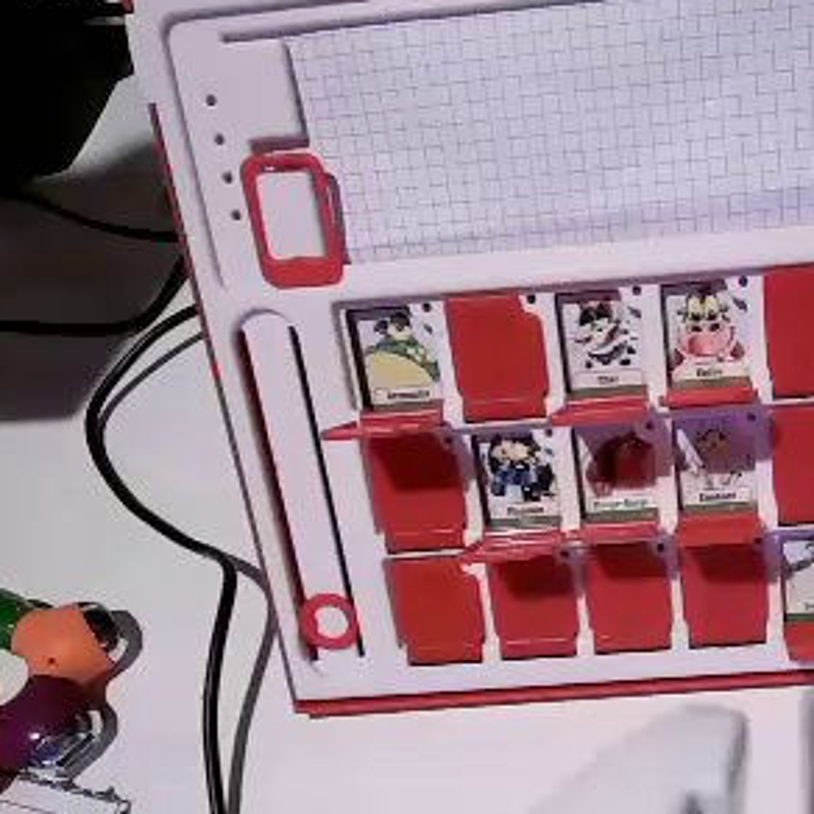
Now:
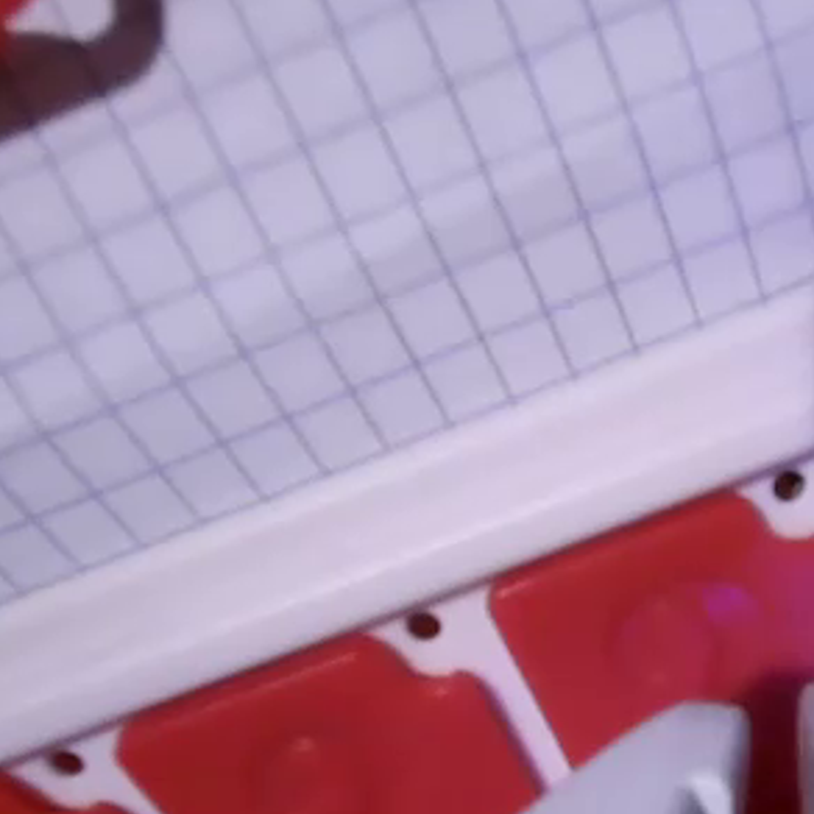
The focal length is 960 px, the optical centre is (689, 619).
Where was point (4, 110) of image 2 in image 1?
out of view
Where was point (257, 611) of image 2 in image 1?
out of view
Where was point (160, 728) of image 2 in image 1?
out of view
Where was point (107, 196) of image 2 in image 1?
out of view
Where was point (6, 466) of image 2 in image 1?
out of view
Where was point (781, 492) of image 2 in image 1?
out of view
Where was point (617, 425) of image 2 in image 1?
out of view
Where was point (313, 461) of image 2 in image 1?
out of view
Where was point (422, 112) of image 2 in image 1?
out of view
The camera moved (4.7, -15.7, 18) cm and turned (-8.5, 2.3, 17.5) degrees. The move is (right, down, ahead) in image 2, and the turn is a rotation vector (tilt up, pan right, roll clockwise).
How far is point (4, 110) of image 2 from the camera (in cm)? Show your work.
Same point in image 1: out of view, so can't triangulate
Estimated depth: about 5.8 cm
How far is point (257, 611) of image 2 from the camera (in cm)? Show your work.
Same point in image 1: out of view, so can't triangulate
Estimated depth: about 7.2 cm
